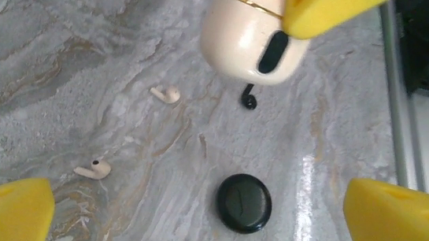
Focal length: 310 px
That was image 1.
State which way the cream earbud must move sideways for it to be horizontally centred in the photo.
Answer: right
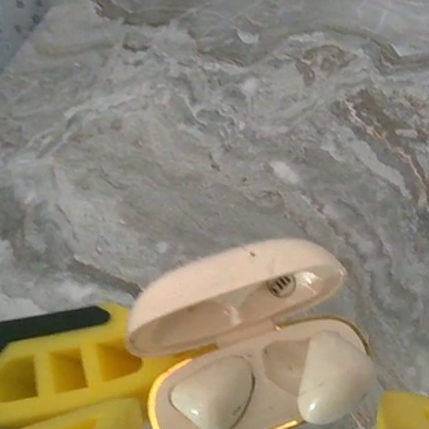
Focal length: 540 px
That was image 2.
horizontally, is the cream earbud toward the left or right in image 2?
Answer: right
